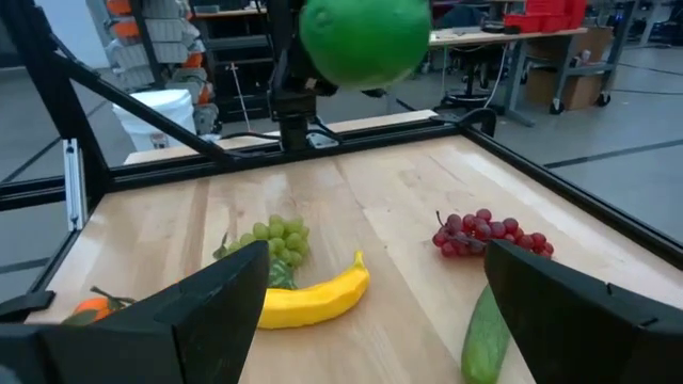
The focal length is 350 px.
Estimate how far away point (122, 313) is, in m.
0.06
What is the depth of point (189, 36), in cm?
235.2
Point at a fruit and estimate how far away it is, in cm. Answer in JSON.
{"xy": [487, 337], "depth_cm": 28.9}
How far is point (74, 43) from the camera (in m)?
4.42
